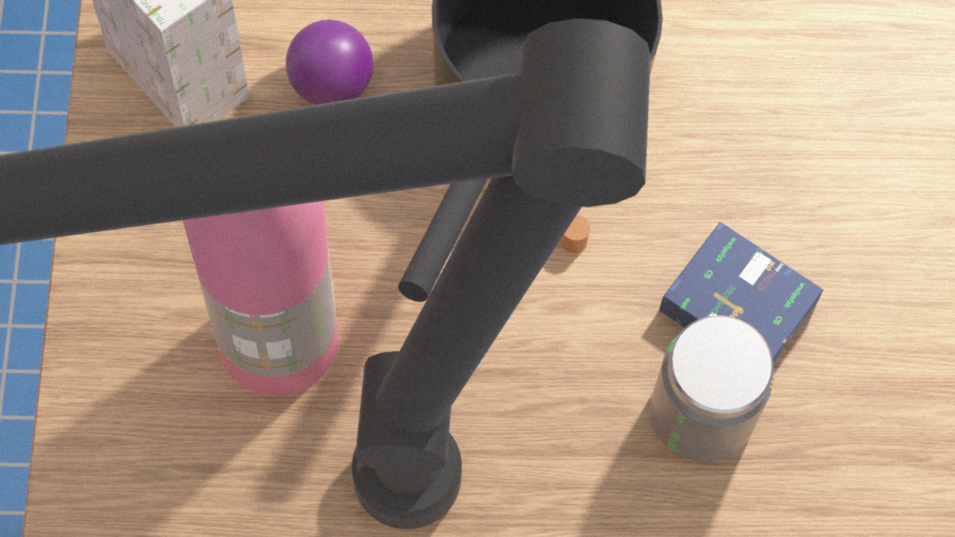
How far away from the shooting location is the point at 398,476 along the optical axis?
50.92 inches

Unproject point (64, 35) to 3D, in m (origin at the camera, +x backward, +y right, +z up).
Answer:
(-2.554, -0.547, 0.309)

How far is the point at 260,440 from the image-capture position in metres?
1.38

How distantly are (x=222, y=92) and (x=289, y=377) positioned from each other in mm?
235

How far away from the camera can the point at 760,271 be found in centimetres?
141.0

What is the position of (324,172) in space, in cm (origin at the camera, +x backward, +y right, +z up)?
(-88.1, -7.0, 4.4)

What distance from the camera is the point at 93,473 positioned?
136.5cm

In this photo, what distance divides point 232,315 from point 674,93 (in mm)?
428

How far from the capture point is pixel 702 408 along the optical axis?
1287mm

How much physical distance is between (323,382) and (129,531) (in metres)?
0.17

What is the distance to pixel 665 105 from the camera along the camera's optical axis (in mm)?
1494

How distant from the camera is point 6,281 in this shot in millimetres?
2411

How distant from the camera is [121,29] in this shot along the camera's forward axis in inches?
55.66

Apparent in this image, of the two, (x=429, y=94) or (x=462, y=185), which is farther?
(x=462, y=185)

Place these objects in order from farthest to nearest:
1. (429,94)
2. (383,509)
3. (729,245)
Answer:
(729,245), (383,509), (429,94)

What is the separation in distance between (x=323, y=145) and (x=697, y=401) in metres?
0.48

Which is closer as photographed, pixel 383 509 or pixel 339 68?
pixel 383 509

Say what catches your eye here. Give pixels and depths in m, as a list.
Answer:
- box [741,289]: 1.403 m
- cap [576,236]: 1.422 m
